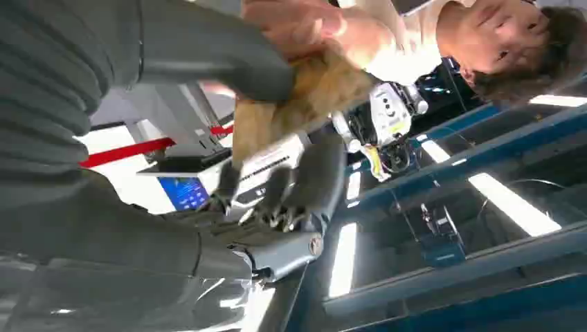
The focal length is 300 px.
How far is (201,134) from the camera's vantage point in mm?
1449

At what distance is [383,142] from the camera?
2.03 m

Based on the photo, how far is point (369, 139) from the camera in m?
2.02
